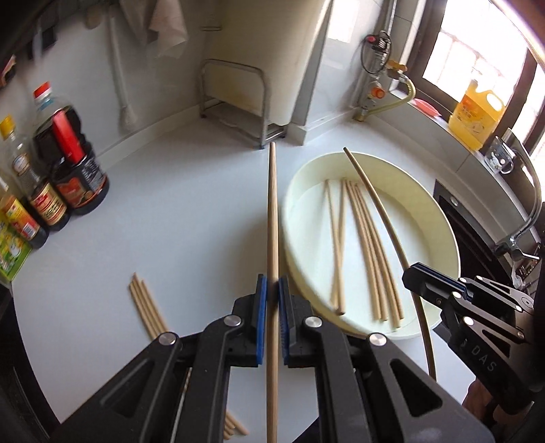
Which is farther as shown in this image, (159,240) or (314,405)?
(159,240)

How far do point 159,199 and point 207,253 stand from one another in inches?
5.36

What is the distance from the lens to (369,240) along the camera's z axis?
0.282 m

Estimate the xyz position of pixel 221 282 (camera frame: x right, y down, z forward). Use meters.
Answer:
(-0.065, 0.069, 0.256)

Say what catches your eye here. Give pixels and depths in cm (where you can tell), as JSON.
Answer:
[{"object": "cream oval basin", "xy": [443, 218], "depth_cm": 26.7}, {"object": "yellow jug", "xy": [477, 112]}, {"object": "wooden chopstick", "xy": [273, 211], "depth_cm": 15.1}, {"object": "metal rack", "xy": [265, 108], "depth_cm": 33.0}]

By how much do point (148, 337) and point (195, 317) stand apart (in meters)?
0.070

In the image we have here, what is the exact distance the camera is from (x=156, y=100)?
34.5 centimetres

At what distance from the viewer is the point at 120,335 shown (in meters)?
0.192

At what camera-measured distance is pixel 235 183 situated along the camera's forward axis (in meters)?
0.351

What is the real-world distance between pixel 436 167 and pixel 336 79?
0.415 meters

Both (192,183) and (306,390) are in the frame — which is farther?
(192,183)

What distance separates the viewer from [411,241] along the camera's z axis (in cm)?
29.7

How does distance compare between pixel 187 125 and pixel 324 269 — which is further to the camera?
pixel 187 125

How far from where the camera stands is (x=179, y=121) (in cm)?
42.9

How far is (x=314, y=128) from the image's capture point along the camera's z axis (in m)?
0.426

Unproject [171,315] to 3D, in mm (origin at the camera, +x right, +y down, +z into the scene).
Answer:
(-125, 108, 222)

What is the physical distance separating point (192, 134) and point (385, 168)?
41.6 cm

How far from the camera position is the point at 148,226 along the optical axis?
0.285 m
